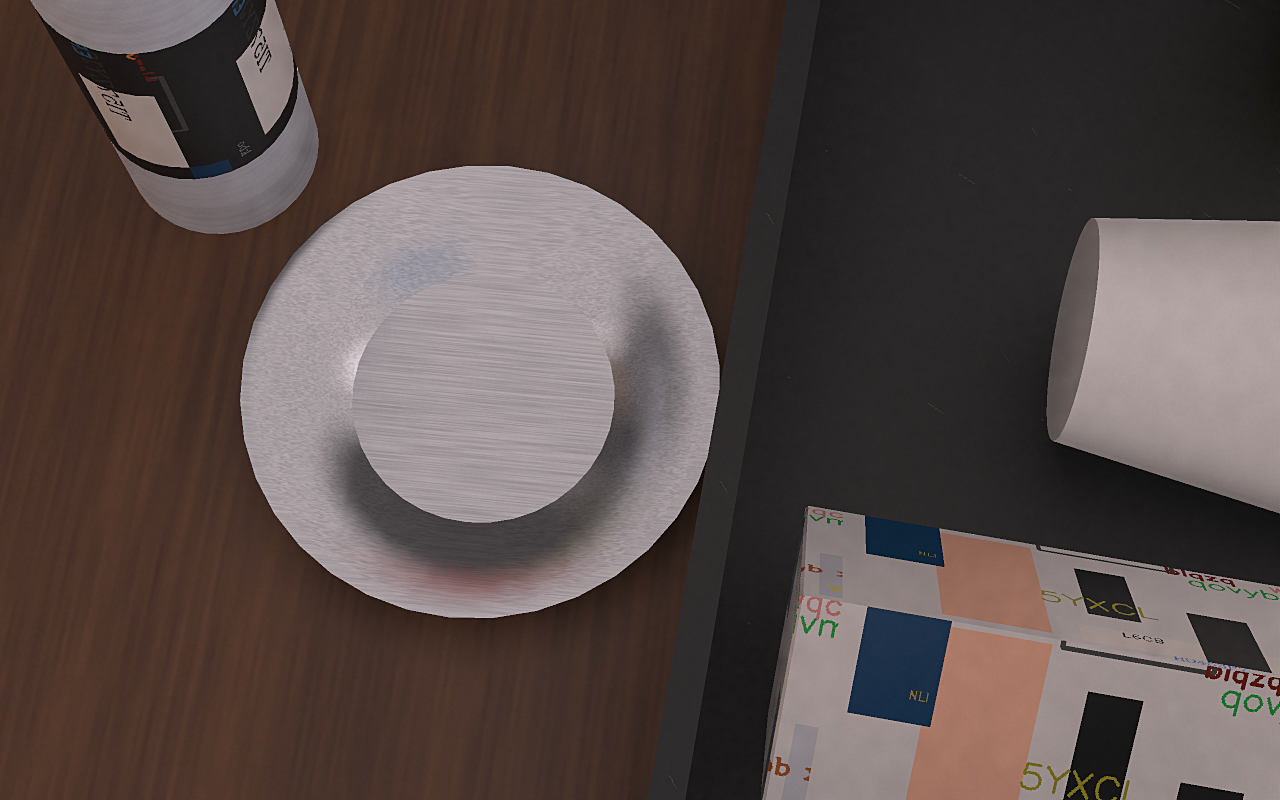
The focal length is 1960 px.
Say the depth of the spot at (870, 28). Use centimeters. Return JSON.
=> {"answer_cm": 63.4}
How far from the camera would you say the plate at (480, 391) is, in centimeters? Return JSON.
=> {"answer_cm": 59.3}
Distance of the spot at (715, 742) from the lens, in centimeters? Return JSON.
=> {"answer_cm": 56.0}
Is the spot at (583, 86) at less than 100 centimeters from the camera? Return JSON.
=> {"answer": true}
What's the camera's distance to the spot at (785, 27), in centimeters? Return JSON.
=> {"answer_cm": 55.3}
